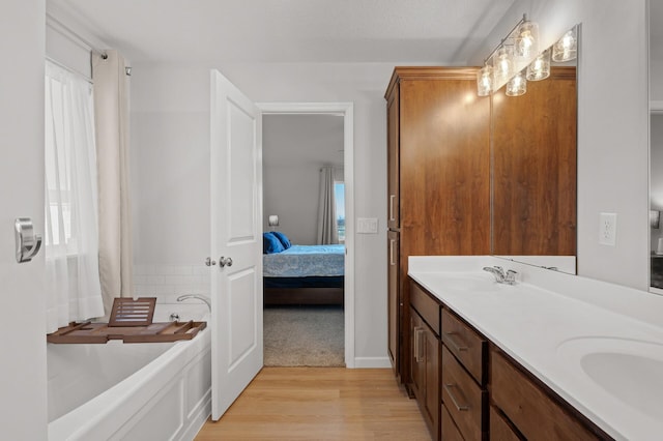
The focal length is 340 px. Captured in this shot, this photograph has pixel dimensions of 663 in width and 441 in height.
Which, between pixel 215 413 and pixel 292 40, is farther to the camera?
pixel 292 40

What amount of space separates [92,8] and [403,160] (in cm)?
208

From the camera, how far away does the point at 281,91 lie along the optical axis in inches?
107

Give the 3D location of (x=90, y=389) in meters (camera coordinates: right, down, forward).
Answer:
(-1.34, 0.94, 1.88)

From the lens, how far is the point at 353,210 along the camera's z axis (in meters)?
2.69

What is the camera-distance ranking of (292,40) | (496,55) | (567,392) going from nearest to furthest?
1. (567,392)
2. (496,55)
3. (292,40)

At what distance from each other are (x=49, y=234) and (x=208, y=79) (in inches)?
61.8

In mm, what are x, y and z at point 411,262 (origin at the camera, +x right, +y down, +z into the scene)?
(513, 268, 2172)

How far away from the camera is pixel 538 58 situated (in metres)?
1.67

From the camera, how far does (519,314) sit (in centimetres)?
120

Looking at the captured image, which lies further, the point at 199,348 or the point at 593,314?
the point at 199,348

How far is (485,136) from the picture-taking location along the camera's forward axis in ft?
7.06

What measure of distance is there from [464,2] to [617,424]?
7.04ft

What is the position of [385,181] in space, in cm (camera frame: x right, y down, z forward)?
(43, -31, 270)

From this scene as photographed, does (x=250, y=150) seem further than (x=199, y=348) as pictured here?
Yes

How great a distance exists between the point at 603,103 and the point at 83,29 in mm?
2913

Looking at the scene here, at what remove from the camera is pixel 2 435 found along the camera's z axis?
67 cm

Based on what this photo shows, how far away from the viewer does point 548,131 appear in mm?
1595

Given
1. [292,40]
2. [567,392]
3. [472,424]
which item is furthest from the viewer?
[292,40]

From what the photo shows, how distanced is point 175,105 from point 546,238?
2705 millimetres

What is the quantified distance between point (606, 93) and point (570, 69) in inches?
10.4

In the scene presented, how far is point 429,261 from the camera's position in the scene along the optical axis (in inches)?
85.4

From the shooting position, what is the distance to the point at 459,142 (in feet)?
7.07
